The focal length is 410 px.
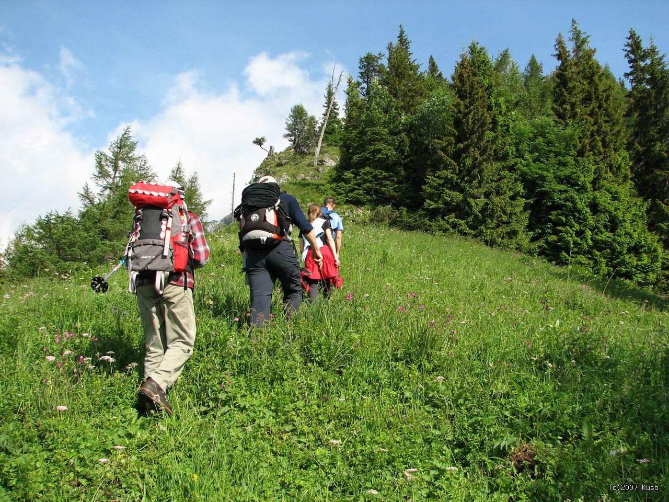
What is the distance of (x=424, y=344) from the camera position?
4.50 m

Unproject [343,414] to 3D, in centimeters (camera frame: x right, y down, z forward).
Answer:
(8, 144, 363)

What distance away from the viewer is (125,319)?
5.18 meters

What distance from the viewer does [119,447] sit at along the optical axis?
120 inches

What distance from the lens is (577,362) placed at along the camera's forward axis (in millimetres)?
4297

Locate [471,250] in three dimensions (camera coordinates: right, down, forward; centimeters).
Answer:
(531, -1, 1600)

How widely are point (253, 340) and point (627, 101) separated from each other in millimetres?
42051

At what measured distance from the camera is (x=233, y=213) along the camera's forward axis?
16.3 ft

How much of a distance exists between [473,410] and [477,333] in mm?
1639

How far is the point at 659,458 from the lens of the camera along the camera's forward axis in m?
2.98

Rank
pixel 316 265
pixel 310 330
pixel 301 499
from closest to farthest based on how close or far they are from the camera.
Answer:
1. pixel 301 499
2. pixel 310 330
3. pixel 316 265

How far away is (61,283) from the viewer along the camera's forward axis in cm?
766

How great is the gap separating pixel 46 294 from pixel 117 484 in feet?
14.1

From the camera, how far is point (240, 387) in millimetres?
3969

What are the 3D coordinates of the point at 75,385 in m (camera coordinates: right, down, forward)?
(-2.33, 1.21, 3.71)

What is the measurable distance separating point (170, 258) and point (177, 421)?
4.60 feet

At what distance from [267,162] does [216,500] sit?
72190mm

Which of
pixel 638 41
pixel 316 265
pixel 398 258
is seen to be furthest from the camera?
pixel 638 41

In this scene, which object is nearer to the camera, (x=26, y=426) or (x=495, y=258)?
(x=26, y=426)

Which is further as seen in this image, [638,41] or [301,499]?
[638,41]

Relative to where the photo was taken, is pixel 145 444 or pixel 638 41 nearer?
pixel 145 444

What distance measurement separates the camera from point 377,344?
4.59 m

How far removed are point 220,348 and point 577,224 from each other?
27.6m
